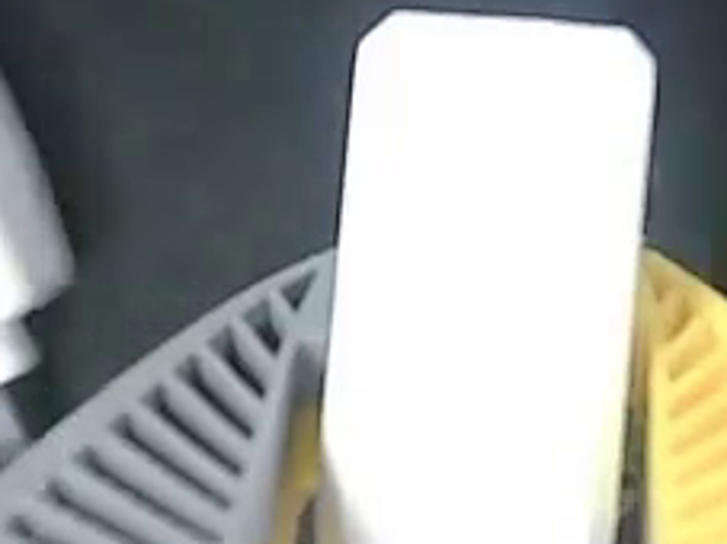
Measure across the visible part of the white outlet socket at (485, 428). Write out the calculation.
Physical size ≈ 2.3 cm
Edge pixels: (322, 416), (625, 440)
Size in the image = √((625 - 322)² + (440 - 416)²) = 304 px
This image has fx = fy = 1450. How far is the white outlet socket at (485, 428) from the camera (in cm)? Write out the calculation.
Distance = focal length · physical size / size in the image = 1450 · 2.3 / 304 = 11.0 cm
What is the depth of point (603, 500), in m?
0.111
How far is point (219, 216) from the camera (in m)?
0.178
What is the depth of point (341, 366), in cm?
11.1
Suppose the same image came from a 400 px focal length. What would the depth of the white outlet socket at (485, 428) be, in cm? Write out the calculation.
Distance = focal length · physical size / size in the image = 400 · 2.3 / 304 = 3.0 cm
